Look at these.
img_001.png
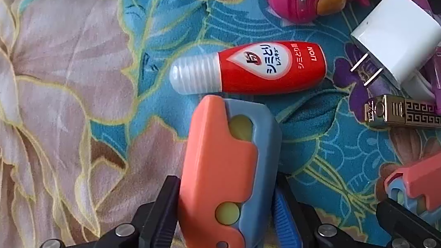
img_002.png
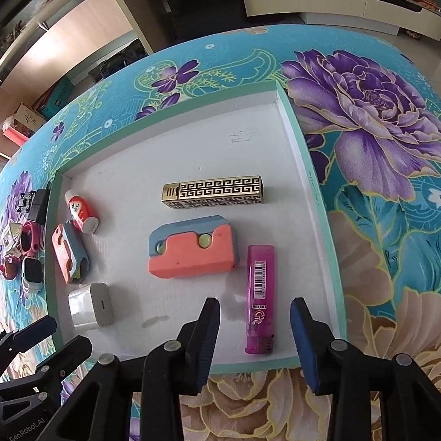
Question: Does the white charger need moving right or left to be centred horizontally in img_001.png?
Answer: left

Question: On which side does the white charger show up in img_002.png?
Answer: left

